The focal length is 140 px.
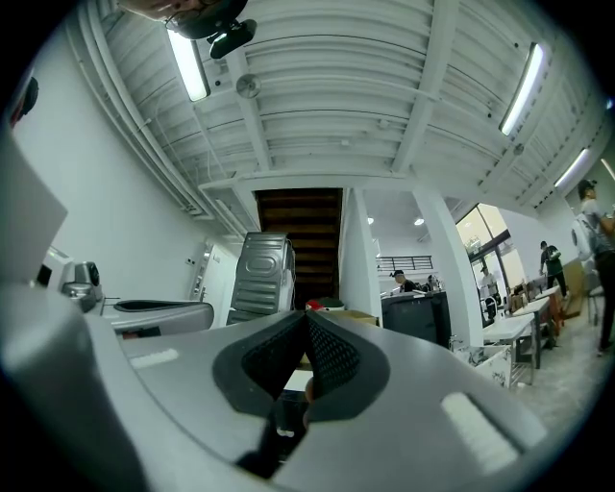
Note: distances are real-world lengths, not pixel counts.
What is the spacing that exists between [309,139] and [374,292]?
1712 millimetres

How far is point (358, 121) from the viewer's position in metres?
1.225

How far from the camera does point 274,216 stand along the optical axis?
2.184m

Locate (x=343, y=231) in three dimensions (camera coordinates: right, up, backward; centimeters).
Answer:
(59.9, 17.7, -244.5)

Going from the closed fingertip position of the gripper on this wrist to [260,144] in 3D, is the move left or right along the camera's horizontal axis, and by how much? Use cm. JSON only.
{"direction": "left", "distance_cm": 49.6}

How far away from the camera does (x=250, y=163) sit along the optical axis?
1713 mm

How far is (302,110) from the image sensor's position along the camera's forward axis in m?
1.160

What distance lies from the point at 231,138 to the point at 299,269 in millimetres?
2280

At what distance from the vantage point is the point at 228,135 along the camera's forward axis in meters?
1.352

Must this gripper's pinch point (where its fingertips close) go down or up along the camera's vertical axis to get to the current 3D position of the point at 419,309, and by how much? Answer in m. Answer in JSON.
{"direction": "down", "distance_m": 0.612}

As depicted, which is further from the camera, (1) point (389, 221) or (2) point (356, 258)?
(1) point (389, 221)

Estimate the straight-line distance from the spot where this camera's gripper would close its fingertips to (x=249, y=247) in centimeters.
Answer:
150.1

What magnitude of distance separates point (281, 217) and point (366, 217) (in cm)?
124.9

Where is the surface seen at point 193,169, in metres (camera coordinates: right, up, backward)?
(-1.682, 1.053, -1.681)

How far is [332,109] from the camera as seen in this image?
1132 mm

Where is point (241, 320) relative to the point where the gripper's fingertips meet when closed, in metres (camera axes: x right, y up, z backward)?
(-0.589, -0.654, -1.036)

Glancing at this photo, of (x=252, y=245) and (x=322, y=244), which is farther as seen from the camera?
(x=322, y=244)

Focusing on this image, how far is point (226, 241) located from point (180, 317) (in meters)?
3.526

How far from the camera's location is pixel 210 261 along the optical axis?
8.309ft

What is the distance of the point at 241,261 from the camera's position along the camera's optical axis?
1.403 m

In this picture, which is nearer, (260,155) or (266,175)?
(260,155)

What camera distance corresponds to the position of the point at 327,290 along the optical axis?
2894 millimetres

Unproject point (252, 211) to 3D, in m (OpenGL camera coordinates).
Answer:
(-0.883, 0.465, -2.182)

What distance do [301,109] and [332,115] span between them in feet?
1.040

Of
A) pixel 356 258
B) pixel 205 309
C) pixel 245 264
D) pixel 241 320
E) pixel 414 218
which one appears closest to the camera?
pixel 205 309

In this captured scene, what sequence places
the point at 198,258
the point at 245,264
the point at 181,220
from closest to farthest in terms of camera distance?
1. the point at 245,264
2. the point at 181,220
3. the point at 198,258

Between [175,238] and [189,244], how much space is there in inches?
12.51
